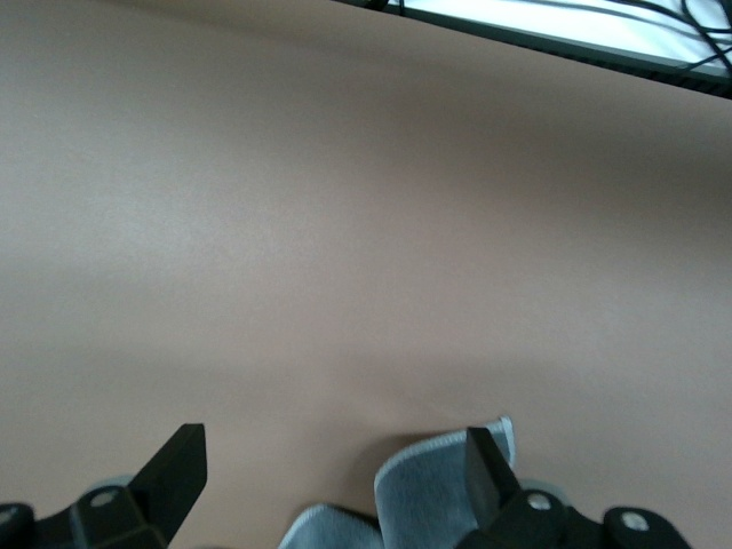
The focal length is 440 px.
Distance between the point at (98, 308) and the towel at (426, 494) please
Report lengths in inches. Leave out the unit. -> 10.1
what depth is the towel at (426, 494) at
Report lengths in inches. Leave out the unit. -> 11.4
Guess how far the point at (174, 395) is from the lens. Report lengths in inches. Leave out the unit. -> 11.9
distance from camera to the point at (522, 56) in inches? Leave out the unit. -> 12.4
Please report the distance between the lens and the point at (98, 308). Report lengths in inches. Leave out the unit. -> 12.0
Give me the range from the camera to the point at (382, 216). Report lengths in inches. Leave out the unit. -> 12.2
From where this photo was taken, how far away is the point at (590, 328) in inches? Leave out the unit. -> 12.2
